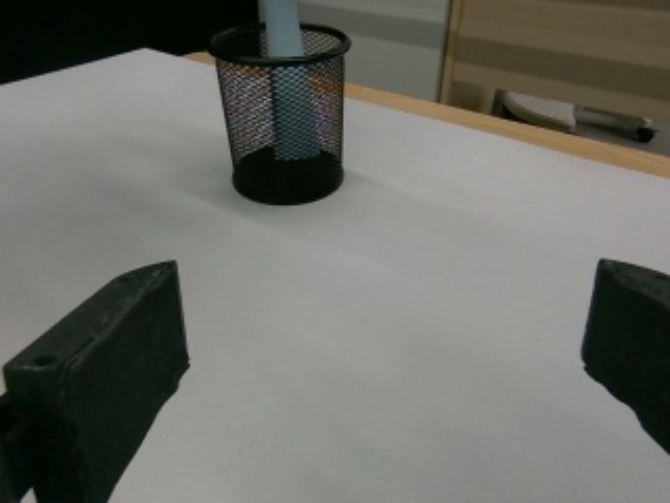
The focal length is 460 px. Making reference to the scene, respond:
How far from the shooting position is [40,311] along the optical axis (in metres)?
0.23

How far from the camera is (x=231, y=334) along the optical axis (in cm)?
22.2

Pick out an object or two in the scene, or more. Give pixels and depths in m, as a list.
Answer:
- cup (283, 158): 0.295 m
- brush handle (279, 22): 0.298 m

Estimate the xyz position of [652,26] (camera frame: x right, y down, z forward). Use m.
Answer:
(0.785, -0.557, 1.098)

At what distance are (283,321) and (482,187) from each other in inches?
7.41

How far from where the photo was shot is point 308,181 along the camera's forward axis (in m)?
0.31

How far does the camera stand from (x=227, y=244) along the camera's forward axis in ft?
0.92

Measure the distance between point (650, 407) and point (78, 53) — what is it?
1.04 meters

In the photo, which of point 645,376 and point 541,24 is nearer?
point 645,376

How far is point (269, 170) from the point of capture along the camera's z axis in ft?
0.98

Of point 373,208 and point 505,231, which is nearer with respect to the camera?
point 505,231

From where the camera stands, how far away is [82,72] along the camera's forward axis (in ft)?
1.79

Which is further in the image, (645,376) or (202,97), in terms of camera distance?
(202,97)

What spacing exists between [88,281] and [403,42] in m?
1.43

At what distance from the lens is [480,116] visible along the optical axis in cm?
48.9

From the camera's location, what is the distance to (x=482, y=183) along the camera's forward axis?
337mm

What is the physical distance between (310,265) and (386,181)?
0.361ft

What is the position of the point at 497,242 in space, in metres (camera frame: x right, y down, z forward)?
(0.101, -0.006, 0.280)
